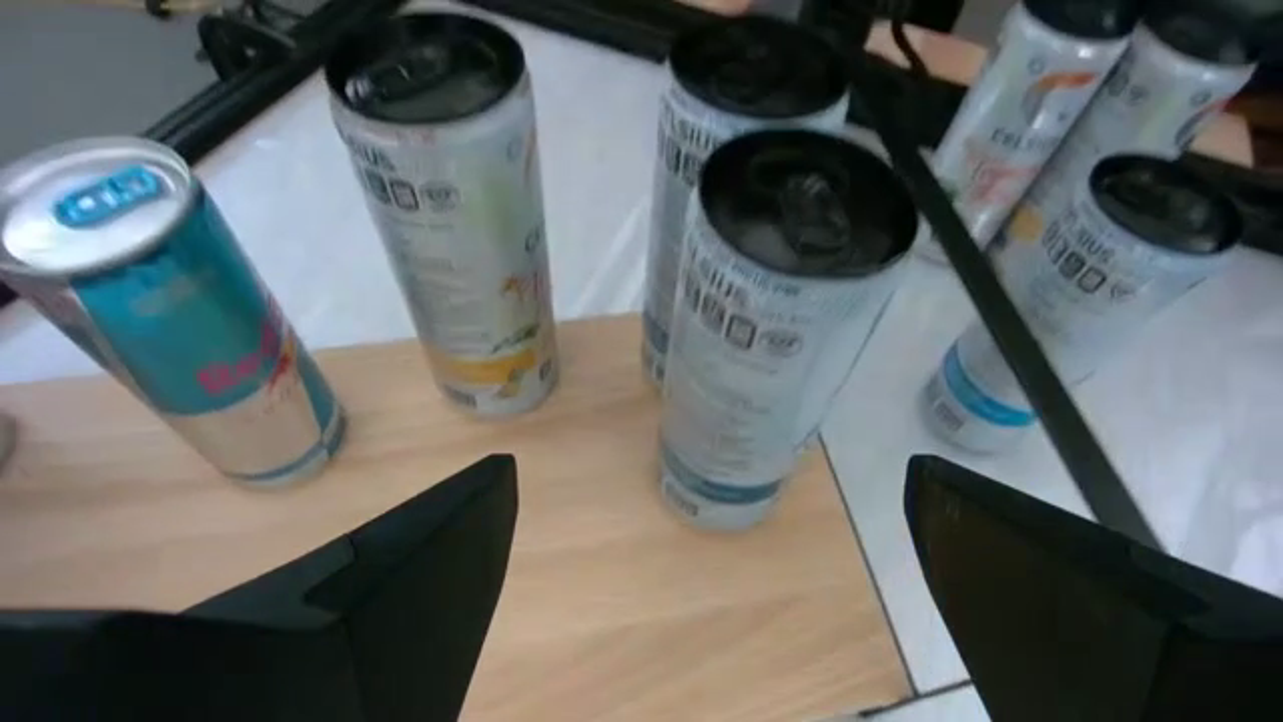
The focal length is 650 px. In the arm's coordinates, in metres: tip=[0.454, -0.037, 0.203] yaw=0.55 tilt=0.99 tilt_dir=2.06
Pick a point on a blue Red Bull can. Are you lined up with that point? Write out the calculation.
Blue Red Bull can: pixel (123, 259)
Going straight down, the gripper lands at: (637, 678)
Error right in the picture ≈ -0.144 m
Error up in the picture ≈ 0.069 m
Picture right, in the arm's axes = (cos(yaw), sin(yaw)) = (cos(0.55), sin(0.55)) = (0.853, 0.523)
Picture up, in the arm's axes = (-sin(yaw), cos(yaw)) = (-0.523, 0.853)
Move = error right × picture right + error up × picture up = -0.144 × (0.853, 0.523) + 0.069 × (-0.523, 0.853) = (-0.159, -0.016) m
New position = tip + move = (0.454, -0.037) + (-0.159, -0.016) = (0.295, -0.053) m
Length of the move = √((-0.159)² + (-0.016)²) = 0.160 m
Lined up (within 0.02 m)? 0.160 ≥ 0.02, so no
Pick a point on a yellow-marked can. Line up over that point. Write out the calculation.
Yellow-marked can: pixel (425, 77)
Going straight down, the gripper lands at: (637, 678)
Error right in the picture ≈ -0.073 m
Error up in the picture ≈ 0.124 m
Picture right, in the arm's axes = (cos(yaw), sin(yaw)) = (cos(0.55), sin(0.55)) = (0.853, 0.523)
Picture up, in the arm's axes = (-sin(yaw), cos(yaw)) = (-0.523, 0.853)
Move = error right × picture right + error up × picture up = -0.073 × (0.853, 0.523) + 0.124 × (-0.523, 0.853) = (-0.127, 0.068) m
New position = tip + move = (0.454, -0.037) + (-0.127, 0.068) = (0.327, 0.031) m
Length of the move = √((-0.127)² + 0.068²) = 0.144 m
Lined up before moving (within 0.02 m)? 0.144 ≥ 0.02, so no
